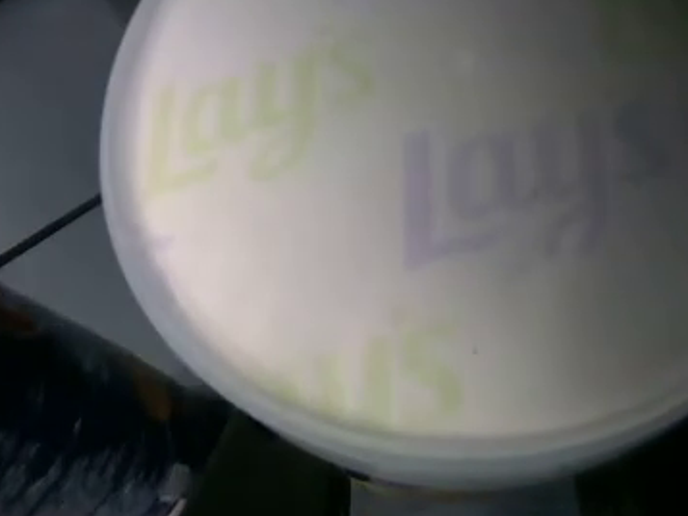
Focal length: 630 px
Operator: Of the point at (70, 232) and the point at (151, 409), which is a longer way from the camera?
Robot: The point at (70, 232)
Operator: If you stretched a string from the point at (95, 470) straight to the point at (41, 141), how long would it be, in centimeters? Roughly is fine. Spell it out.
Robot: Twenty-six centimetres
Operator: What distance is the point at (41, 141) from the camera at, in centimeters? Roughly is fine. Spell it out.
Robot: Thirty-seven centimetres
